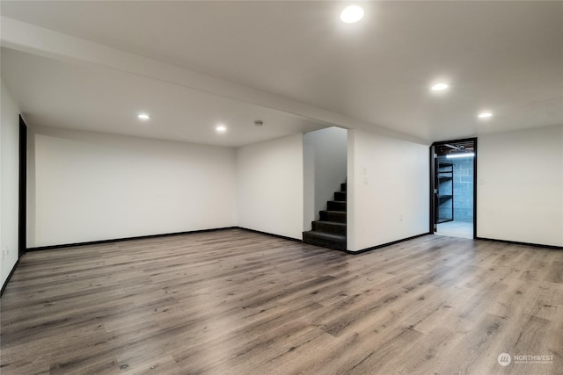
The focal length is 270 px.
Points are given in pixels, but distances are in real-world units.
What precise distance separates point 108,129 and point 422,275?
229 inches

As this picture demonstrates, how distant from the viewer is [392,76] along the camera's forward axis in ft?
8.89

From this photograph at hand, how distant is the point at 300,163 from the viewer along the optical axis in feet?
18.0

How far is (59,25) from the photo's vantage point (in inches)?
74.2

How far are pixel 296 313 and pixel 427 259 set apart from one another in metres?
2.79

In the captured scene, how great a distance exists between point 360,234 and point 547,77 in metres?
3.02

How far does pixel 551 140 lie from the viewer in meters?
4.85

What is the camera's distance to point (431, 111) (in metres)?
3.93

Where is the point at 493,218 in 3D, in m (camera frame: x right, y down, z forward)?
(4.41, 0.64, 5.55)

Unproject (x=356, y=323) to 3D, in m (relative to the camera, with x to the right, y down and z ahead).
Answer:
(0.63, 1.15, 2.25)

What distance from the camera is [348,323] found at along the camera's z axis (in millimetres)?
2254

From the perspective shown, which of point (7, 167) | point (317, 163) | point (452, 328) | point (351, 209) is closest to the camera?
point (452, 328)

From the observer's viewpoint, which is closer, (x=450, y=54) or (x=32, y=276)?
(x=450, y=54)

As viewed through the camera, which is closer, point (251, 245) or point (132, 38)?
point (132, 38)

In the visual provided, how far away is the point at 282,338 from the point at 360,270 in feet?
6.45

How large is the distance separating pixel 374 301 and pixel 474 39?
2417 millimetres

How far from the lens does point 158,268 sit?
3.79 meters

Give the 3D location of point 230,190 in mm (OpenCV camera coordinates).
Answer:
(-1400, 72, 7281)

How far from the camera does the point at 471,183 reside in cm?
862

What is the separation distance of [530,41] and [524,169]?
13.9 ft

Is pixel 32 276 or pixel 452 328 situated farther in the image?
pixel 32 276

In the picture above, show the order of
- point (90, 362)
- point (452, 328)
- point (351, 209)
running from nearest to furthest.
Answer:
point (90, 362) < point (452, 328) < point (351, 209)

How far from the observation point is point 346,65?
2455 mm
